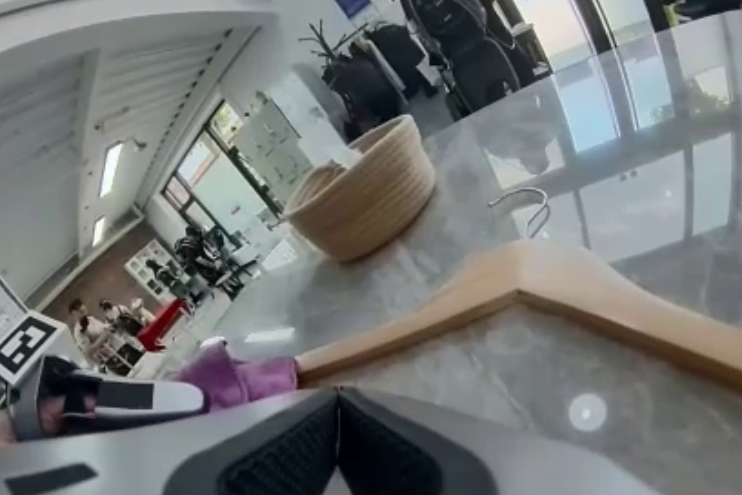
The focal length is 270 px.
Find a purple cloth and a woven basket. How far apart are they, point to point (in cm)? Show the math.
Purple cloth: at (230, 383), depth ≈ 18.3 cm
Woven basket: at (359, 208), depth ≈ 27.7 cm
Difference in the image plane ≈ 17.3 cm
Depth difference = 27.7 - 18.3 = 9.4 cm
Straight-line distance = sqrt(difference in the image plane^2 + depth difference^2) = sqrt(17.3^2 + 9.4^2) = 19.7 cm
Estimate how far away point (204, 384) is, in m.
0.186
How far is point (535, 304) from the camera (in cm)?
13.8
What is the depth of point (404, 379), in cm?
16.6
